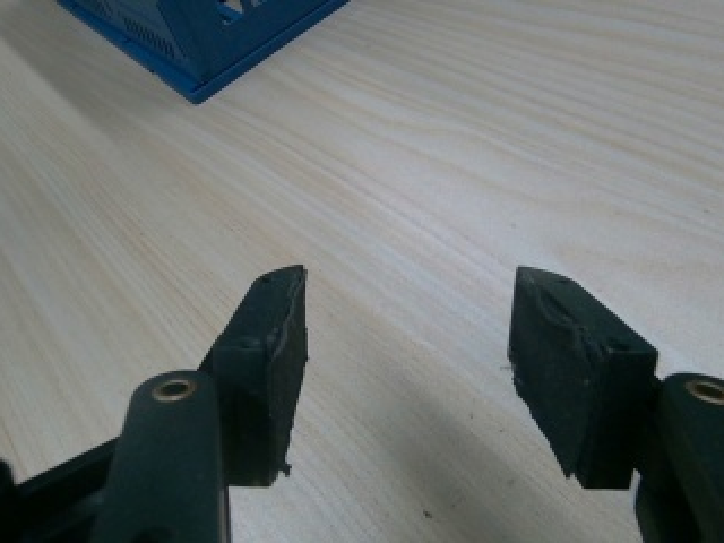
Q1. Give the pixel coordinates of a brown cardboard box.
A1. Brown cardboard box not visible.

Q2. Locate the basket and estimate the distance from the camera (cm).
A2. (216, 35), 23.0 cm

Q3. How far back from the lens is point (612, 252)? Use cm. Number only.
A3. 15.2

Q4. How far does the camera sit from point (602, 136)? Use cm. Number only.
A4. 17.9

